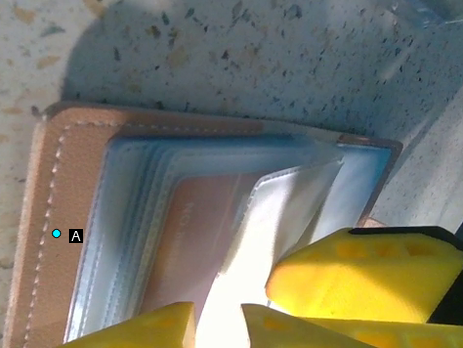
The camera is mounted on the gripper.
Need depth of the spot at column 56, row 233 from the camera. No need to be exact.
Roughly 7 cm from the viewpoint.
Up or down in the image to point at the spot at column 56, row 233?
It has to go up to point at the spot at column 56, row 233.
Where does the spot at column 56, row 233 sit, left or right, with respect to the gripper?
I'd say left.
